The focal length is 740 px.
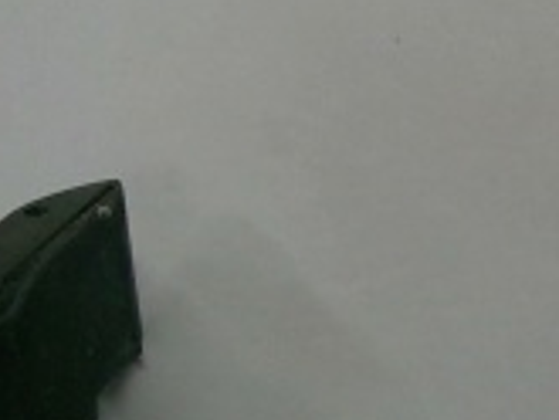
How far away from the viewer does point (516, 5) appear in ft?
0.388

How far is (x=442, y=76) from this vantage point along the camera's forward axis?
0.116 meters

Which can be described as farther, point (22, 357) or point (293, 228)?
point (293, 228)

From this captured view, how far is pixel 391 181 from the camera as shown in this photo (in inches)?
4.36

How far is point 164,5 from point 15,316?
75mm

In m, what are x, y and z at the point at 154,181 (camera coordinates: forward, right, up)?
(0.117, -0.018, 0.005)

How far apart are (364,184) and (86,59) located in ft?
0.169

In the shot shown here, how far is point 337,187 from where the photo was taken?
11.2 cm

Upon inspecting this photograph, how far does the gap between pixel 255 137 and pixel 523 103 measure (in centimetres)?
4.3

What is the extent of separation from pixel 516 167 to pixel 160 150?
0.055 m

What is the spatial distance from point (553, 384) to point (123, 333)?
0.187 feet

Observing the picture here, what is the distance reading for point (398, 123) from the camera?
0.114 meters

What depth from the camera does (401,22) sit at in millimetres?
121

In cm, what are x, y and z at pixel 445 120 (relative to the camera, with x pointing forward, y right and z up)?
(11.3, 2.6, 1.4)

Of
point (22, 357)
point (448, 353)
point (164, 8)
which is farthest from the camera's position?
point (164, 8)

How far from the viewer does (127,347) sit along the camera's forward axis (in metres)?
0.102

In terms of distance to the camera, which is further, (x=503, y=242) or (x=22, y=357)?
(x=503, y=242)

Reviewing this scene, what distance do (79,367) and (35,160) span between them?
50mm

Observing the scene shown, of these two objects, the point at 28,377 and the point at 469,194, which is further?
the point at 469,194

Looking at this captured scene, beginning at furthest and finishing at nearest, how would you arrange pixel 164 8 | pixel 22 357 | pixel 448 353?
pixel 164 8 → pixel 448 353 → pixel 22 357

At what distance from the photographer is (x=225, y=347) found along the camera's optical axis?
106 millimetres

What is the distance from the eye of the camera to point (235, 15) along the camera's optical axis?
0.415ft

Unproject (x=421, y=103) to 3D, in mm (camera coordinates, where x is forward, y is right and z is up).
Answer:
(115, 23, 17)
